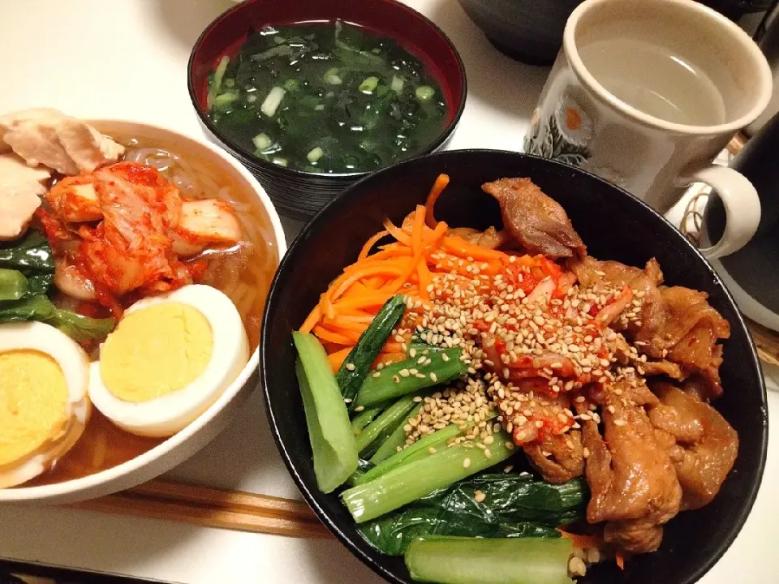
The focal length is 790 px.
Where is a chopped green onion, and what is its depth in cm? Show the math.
Location: (217, 80)
Opposite edges: (208, 108), (226, 55)
Size in the image = sqrt((226 - 208)**2 + (108 - 55)**2) = 56 px
Real size ~ 2.4 cm
Distance = focal length * real size / size in the image = 790 * 2.4 / 56 = 33.9 cm
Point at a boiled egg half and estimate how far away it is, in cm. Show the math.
Location: (169, 360)
Opposite edges: (105, 415), (234, 305)
Size in the image = sqrt((234 - 105)**2 + (415 - 305)**2) = 170 px
Real size ~ 5.5 cm
Distance = focal length * real size / size in the image = 790 * 5.5 / 170 = 25.6 cm
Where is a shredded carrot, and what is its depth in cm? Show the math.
Location: (434, 198)
Opposite edges: (428, 225), (442, 174)
Size in the image = sqrt((442 - 428)**2 + (225 - 174)**2) = 53 px
Real size ~ 1.9 cm
Distance = focal length * real size / size in the image = 790 * 1.9 / 53 = 28.3 cm
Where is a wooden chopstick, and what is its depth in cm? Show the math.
Location: (212, 509)
Opposite edges: (71, 504), (329, 531)
Size in the image = sqrt((329 - 71)**2 + (531 - 504)**2) = 259 px
Real size ~ 8.7 cm
Distance = focal length * real size / size in the image = 790 * 8.7 / 259 = 26.5 cm
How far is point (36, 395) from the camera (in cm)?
25.0
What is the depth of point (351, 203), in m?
0.271
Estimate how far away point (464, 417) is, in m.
0.257
